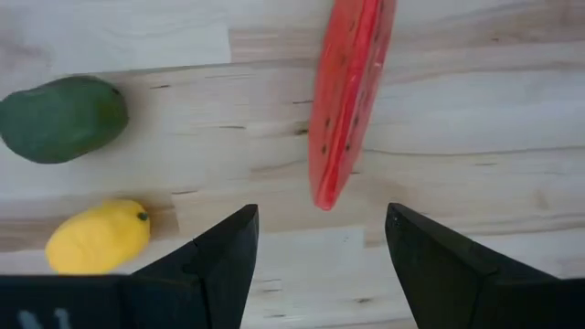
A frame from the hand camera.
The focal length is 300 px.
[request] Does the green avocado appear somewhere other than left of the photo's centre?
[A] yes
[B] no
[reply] [B] no
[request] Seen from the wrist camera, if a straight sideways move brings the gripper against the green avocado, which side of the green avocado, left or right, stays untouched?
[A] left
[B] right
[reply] [A] left
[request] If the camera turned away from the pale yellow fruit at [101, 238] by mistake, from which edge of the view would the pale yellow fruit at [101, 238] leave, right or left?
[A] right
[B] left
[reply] [B] left
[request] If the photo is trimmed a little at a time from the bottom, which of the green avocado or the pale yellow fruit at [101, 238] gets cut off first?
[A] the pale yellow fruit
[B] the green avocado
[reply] [A] the pale yellow fruit
